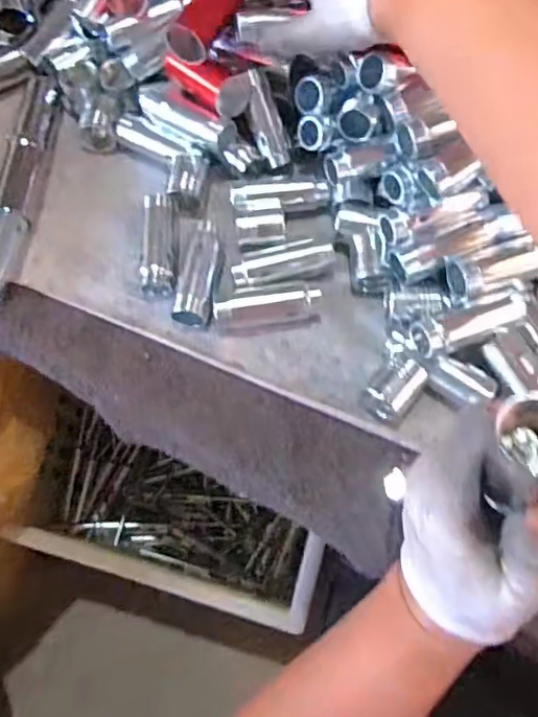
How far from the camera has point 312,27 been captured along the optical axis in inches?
14.11

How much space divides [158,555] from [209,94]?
56.2 centimetres

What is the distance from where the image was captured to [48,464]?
0.74m

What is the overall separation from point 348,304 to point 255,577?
0.49 metres

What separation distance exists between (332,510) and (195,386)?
0.368 ft

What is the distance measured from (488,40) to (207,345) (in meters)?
0.24

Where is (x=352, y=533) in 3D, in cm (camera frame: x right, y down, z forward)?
(4.8, 10.0, 35.7)

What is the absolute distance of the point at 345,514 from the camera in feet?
1.18

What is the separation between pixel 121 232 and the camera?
0.42m

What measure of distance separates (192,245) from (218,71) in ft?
0.43

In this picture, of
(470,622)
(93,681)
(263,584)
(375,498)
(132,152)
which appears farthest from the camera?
(93,681)

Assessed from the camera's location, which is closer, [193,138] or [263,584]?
[193,138]

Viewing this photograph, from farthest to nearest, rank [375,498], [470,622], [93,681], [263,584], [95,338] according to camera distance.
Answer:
[93,681]
[263,584]
[95,338]
[375,498]
[470,622]

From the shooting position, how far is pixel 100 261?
0.42 m

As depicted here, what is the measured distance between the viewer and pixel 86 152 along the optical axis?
45.1cm

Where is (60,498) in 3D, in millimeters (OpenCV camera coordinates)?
(-254, 166, 752)

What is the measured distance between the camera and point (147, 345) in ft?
1.28

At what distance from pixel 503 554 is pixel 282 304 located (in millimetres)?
197

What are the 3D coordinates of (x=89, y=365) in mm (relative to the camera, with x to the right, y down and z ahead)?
(-116, 3, 390)

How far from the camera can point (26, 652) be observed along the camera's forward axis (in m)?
0.86

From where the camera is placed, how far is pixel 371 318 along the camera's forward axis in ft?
1.29

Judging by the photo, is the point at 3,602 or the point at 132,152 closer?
the point at 132,152
